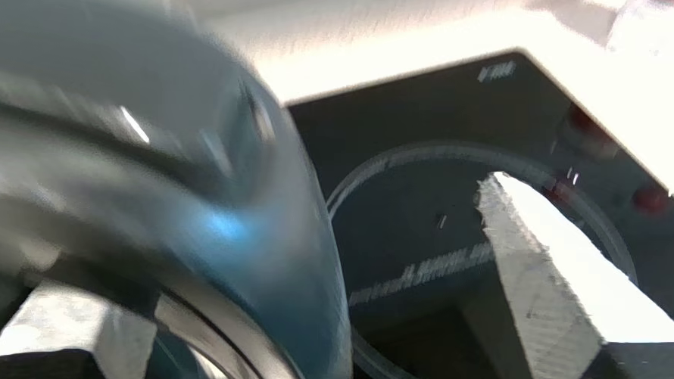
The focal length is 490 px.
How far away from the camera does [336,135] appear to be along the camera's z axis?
1.223ft

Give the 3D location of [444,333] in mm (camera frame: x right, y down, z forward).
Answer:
(59, 81, 277)

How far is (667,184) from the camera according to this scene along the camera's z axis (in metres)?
0.371

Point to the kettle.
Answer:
[119, 163]

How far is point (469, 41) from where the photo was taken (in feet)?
1.530

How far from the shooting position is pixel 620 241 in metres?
0.328

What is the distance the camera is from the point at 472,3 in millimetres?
483

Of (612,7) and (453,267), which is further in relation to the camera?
(612,7)

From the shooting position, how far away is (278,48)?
0.429 meters

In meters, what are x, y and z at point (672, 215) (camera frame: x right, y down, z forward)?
(0.219, 0.018, 0.346)

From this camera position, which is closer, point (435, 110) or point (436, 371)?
point (436, 371)

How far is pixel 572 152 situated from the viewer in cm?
37.8

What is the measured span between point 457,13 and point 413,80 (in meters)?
0.105

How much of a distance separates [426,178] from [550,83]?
15.9 centimetres

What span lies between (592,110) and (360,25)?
20.3 cm

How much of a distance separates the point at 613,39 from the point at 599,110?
7.9 centimetres

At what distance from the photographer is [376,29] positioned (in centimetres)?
45.5

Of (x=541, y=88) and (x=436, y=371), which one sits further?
(x=541, y=88)
